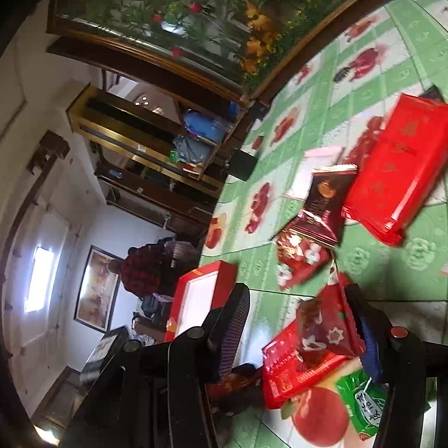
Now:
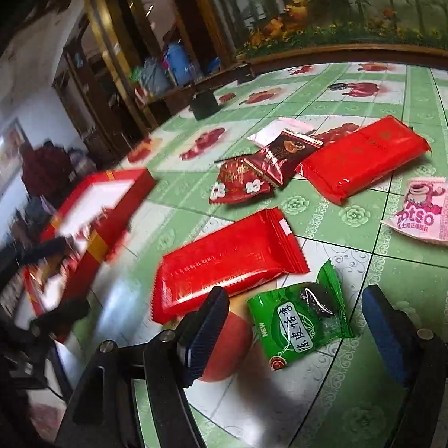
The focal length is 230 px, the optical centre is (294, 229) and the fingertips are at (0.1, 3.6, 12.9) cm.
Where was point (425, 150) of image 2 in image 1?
out of view
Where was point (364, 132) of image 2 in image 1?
[388, 136]
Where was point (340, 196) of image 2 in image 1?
[396, 237]
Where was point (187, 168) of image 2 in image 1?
[255, 241]
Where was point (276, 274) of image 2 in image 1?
[350, 358]
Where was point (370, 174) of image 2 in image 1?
[418, 192]
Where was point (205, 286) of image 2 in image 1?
[300, 377]
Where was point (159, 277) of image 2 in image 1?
[264, 371]
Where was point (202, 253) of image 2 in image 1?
[290, 346]
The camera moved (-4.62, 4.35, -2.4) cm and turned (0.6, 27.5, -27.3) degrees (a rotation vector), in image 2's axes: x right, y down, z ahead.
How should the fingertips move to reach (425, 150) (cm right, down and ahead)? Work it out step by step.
Same point in image 1: out of view, so can't triangulate
Depth ≈ 16.0 cm
Right of the camera ≈ 10.9 cm
Down from the camera ≈ -6.5 cm
From the fingertips = (right, down, depth) − fingertips = (10.9, -6.5, 16.0) − (0.1, 3.6, 12.9) = (10.8, -10.1, 3.1) cm
Between the fingers? no
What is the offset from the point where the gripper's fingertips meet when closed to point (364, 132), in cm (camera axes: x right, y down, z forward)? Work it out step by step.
Same point in image 1: (388, 136)
Lens distortion: large, but it has little effect on this depth
Without the rotation = (388, 136) rotated by (-0.6, -27.5, 27.3) degrees = (304, 172)
Disparity in x = 304 − 364 = -60 px
Pixels from centre = 304 − 294 = 10 px
Depth = (focal length × move right − pixels from centre × move ahead) ÷ disparity = (230 × (-4.62) − 10 × (-2.4)) ÷ (-60) = (-1062.6 − (-24)) ÷ (-60) = -1038.6 ÷ (-60) = 17.3 cm
Right of the camera ≈ 5.9 cm
Down from the camera ≈ -8.1 cm
From the fingertips = (right, down, depth) − fingertips = (5.9, -8.1, 17.3) − (0.1, 3.6, 12.9) = (5.8, -11.7, 4.4) cm
Between the fingers? no
